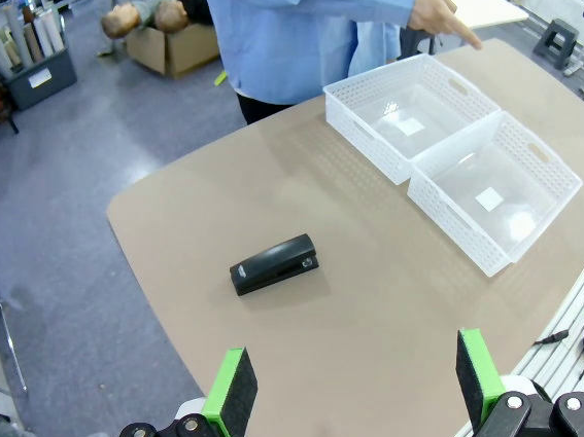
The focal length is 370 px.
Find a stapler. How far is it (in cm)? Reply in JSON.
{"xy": [274, 263], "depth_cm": 47.6}
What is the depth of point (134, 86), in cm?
209.3
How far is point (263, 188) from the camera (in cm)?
58.9
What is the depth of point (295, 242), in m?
0.48
